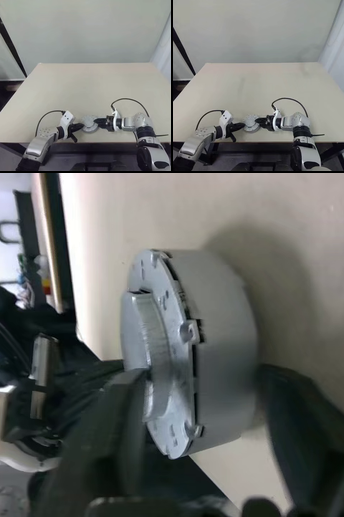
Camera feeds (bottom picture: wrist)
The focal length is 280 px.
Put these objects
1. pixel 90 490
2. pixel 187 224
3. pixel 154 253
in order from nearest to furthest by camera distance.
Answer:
pixel 90 490, pixel 154 253, pixel 187 224

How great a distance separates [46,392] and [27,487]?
138 mm

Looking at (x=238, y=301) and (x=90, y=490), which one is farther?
(x=238, y=301)

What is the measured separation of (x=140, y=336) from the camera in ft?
0.362

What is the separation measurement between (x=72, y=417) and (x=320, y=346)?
15.3 cm

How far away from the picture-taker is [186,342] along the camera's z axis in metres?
0.092

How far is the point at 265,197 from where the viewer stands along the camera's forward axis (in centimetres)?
11.0

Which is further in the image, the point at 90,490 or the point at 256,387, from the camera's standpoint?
the point at 256,387

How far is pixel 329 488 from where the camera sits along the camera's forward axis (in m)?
0.069

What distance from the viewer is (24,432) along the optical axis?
0.565 ft

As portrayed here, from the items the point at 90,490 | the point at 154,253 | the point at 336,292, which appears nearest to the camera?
the point at 90,490

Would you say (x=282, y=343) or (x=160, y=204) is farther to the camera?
(x=160, y=204)

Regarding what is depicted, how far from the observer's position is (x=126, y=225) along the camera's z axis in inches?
9.86

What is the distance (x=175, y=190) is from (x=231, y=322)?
4.25 inches

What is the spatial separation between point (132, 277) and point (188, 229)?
0.152ft

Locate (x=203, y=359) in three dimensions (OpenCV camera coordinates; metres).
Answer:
(0.010, 0.005, 0.093)

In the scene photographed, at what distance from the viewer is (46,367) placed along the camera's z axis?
0.185 meters

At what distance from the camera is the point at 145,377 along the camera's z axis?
10.5cm

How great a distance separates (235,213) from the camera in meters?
0.125

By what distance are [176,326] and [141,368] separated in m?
0.024

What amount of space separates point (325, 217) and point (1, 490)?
0.307 meters

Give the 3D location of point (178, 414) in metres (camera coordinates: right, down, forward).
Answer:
(0.003, 0.027, 0.107)

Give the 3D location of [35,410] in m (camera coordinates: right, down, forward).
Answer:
(-0.086, 0.041, 0.175)
